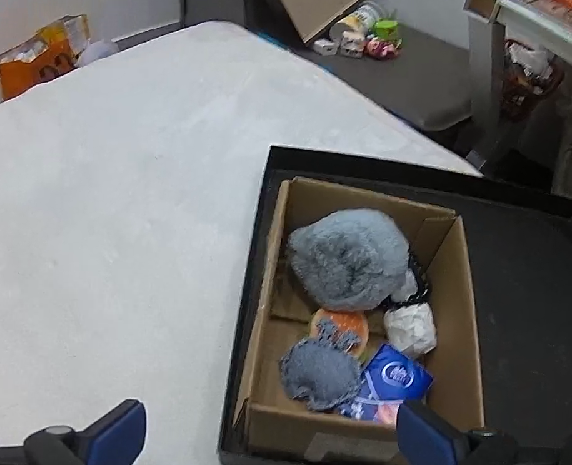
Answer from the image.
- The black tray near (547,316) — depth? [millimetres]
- Approx. 424 mm
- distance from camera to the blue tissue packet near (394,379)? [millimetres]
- Approx. 327 mm
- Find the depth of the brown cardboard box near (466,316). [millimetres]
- Approx. 311 mm
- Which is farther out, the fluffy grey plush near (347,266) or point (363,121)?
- Point (363,121)
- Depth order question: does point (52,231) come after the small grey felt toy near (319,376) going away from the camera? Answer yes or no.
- Yes
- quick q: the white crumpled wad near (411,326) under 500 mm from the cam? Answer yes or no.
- Yes
